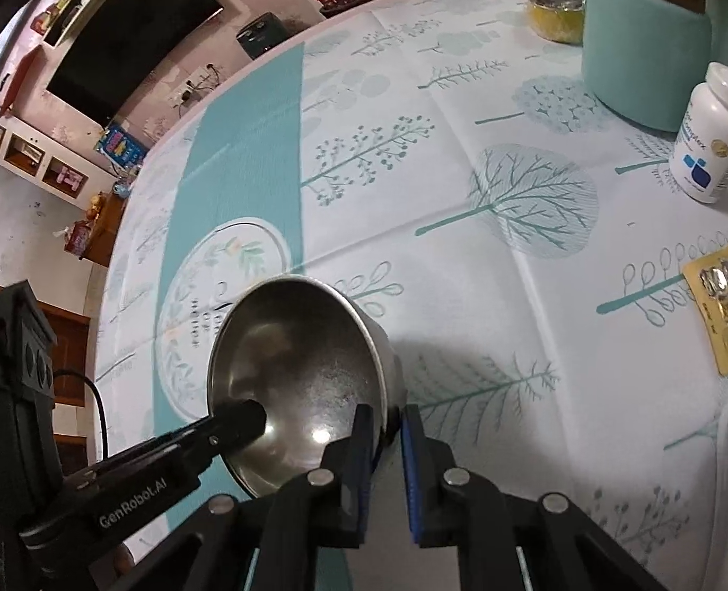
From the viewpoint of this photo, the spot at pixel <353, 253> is 22.9 cm away.
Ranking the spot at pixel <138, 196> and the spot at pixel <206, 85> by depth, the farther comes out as the spot at pixel <206, 85>.
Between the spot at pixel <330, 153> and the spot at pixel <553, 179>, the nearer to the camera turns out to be the spot at pixel <553, 179>.
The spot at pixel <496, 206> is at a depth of 19.4 cm.
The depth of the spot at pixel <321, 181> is 27.1 cm.
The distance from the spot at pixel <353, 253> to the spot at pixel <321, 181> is 8.7 cm.
